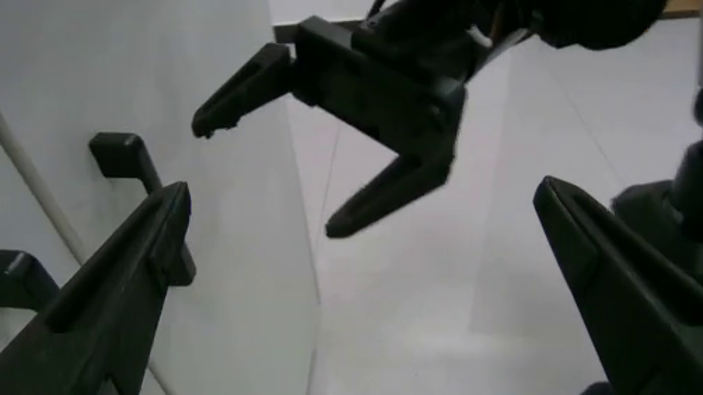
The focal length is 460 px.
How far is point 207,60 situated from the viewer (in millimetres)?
374

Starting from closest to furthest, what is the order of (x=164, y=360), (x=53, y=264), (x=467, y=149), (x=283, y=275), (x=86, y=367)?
(x=86, y=367) → (x=53, y=264) → (x=164, y=360) → (x=283, y=275) → (x=467, y=149)

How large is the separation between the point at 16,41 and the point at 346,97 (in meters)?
0.161

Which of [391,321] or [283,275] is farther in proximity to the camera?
[391,321]

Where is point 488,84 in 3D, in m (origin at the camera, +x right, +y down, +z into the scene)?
(0.456, -0.377, 1.583)

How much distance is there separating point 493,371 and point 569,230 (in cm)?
76.9

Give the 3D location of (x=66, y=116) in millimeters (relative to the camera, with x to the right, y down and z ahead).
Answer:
(-134, -38, 212)

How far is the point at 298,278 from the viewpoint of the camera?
0.680 m

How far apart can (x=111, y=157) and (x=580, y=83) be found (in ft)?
5.600

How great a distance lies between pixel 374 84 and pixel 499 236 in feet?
2.837

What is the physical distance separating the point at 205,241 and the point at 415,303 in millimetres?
616

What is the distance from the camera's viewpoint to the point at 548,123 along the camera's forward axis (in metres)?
1.414

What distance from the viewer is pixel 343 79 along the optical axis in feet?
0.880

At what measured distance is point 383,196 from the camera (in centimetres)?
25.6

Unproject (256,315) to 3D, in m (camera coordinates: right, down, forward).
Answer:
(-0.102, 0.127, 0.483)

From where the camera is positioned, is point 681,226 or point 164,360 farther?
point 681,226

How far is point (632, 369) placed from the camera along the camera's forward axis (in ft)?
0.307

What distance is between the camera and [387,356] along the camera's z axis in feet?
2.659

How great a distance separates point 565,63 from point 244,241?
5.407 feet

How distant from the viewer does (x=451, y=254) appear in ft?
3.275

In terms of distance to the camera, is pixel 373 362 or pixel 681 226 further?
pixel 373 362

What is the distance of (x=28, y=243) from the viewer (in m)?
0.189

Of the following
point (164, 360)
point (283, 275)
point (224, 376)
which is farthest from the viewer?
point (283, 275)
